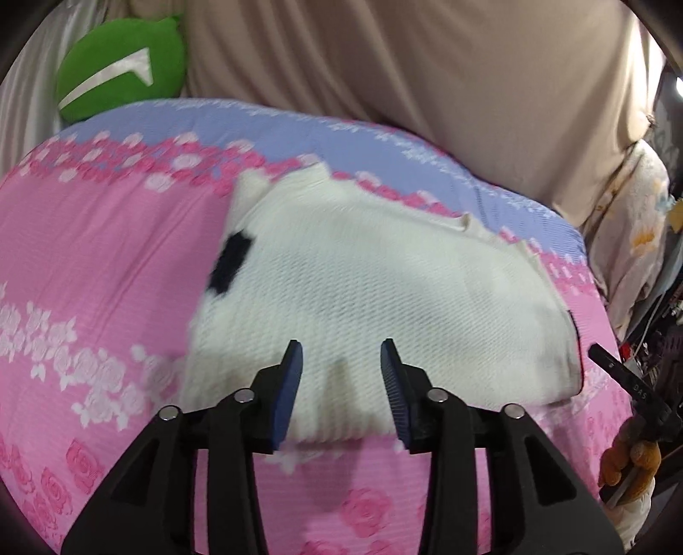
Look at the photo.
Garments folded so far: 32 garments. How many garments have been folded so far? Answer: So far, 32 garments have been folded.
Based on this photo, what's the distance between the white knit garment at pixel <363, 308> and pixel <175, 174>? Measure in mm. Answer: 265 millimeters
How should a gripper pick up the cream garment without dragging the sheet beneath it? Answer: Pinch a raised fold or edge of the garment gently and lift it straight up.
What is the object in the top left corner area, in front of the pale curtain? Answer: A green cushion with a white mark
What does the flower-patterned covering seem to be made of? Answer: It seems to be made of woven fabric, like a bedsheet.
